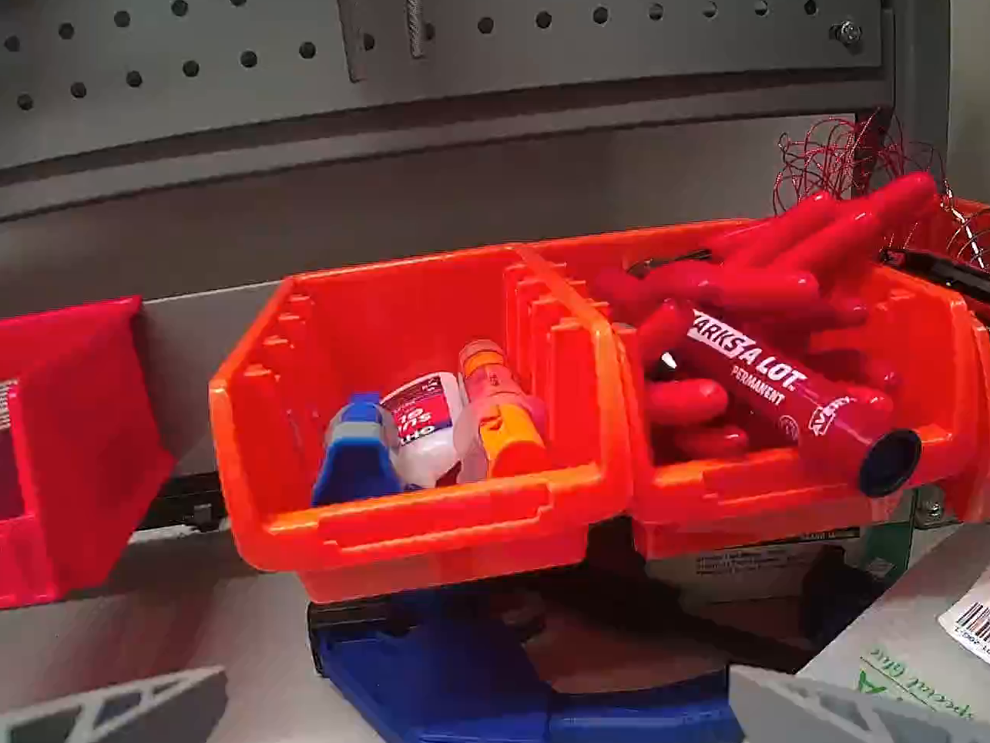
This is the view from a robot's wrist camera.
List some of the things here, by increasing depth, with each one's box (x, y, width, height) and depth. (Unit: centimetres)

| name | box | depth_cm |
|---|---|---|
| red marker | [673, 308, 248, 189] | 18.1 |
| red marker | [644, 378, 85, 50] | 19.7 |
| red marker | [670, 423, 80, 37] | 20.3 |
| red plastic bin | [525, 220, 463, 338] | 20.6 |
| red marker | [643, 260, 184, 57] | 21.5 |
| orange glue bottle | [459, 340, 90, 139] | 22.0 |
| red marker | [770, 171, 168, 110] | 22.4 |
| red plastic bin | [210, 246, 420, 356] | 30.8 |

